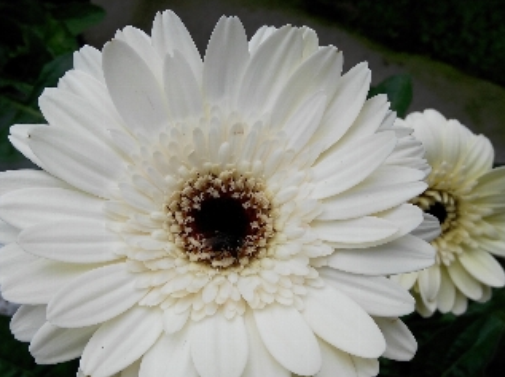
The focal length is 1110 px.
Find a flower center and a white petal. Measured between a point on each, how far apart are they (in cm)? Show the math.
Flower center: pixel (222, 218), depth ≈ 26.7 cm
White petal: pixel (384, 258), depth ≈ 23.9 cm
Gap in the image plane ≈ 3.7 cm
Depth gap = 26.7 − 23.9 = 2.8 cm
Straight-line distance = √(gap in the image plane² + depth gap²) = √(3.7² + 2.8²) = 4.6 cm
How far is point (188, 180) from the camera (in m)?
0.26
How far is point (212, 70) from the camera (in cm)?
24.0
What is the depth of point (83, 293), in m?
0.23
